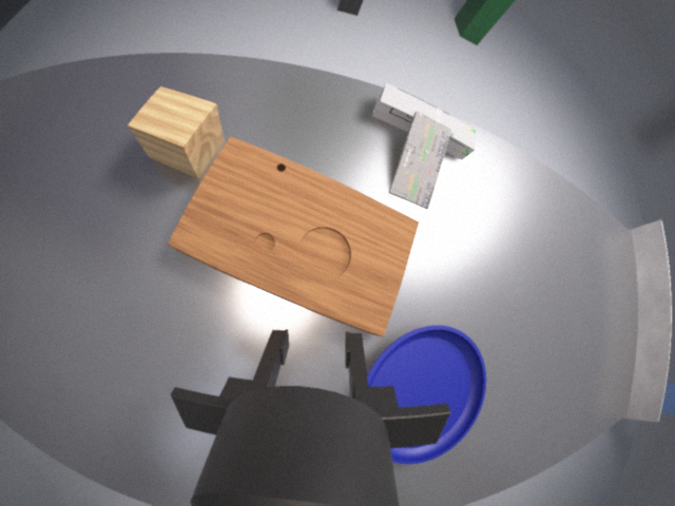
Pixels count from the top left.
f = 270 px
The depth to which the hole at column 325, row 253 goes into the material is 0.4 centimetres.
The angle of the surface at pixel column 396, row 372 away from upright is 90°.
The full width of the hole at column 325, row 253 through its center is 4.2 centimetres.
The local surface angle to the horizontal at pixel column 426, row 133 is 17°.
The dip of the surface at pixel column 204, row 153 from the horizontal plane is 90°.
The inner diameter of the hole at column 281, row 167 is 0.8 centimetres.
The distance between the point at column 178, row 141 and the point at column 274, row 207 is 9.3 centimetres.
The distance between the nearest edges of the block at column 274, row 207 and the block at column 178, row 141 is 1.4 centimetres.
